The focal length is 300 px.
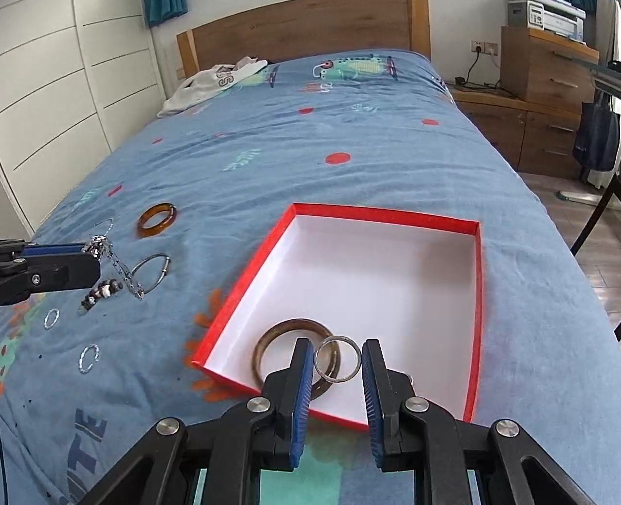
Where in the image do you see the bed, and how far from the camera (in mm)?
[379,144], 541 mm

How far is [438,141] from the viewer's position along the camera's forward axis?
53.2cm

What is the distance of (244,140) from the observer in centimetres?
67.4

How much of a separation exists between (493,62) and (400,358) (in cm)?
193.9

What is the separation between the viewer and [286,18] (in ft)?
4.451

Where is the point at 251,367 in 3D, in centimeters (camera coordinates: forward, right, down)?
(23.6, -5.1, 9.6)

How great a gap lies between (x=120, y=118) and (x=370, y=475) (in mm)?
2043

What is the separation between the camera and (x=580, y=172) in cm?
118.4

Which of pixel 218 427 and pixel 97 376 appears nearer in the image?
pixel 218 427

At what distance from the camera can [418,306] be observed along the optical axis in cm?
24.7

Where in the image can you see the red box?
(383,213)

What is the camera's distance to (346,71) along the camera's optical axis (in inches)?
45.25

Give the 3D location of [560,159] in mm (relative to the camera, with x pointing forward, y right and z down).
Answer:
(1195, 1392, -562)

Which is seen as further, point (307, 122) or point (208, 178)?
point (307, 122)

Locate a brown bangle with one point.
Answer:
(277, 328)

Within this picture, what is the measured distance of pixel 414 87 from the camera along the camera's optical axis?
38.30 inches

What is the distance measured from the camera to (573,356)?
0.168 meters

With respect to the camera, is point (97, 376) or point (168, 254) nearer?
point (97, 376)

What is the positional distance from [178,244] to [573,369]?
1.523 feet

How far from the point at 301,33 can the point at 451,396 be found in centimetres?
186.1
